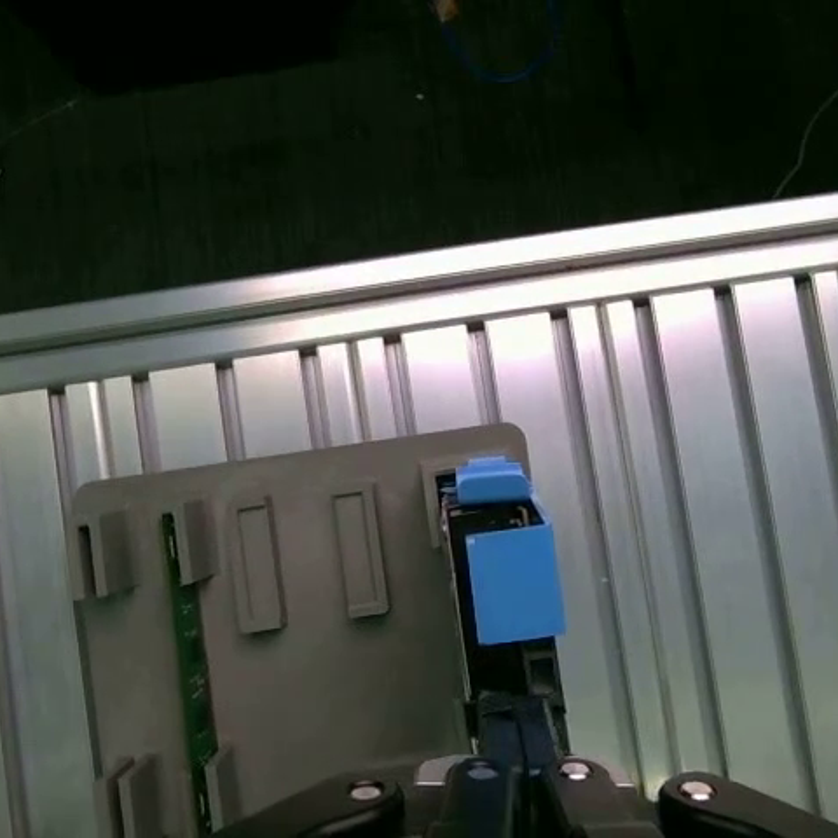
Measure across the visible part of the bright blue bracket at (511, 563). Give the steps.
Actual size: about 4.3 cm
Edge pixels: (496, 458), (523, 639)
Apparent size = sqrt((523 - 496)^2 + (639 - 458)^2) = 183 px
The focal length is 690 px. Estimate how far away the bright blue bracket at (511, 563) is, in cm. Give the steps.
Depth = focal length * actual size / apparent size = 690 * 4.3 / 183 = 16.2 cm
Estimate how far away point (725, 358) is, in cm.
33.1
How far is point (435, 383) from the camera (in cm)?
32.4
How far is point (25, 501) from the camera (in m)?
0.314
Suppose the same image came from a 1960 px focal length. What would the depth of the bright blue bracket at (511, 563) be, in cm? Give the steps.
Depth = focal length * actual size / apparent size = 1960 * 4.3 / 183 = 46.1 cm
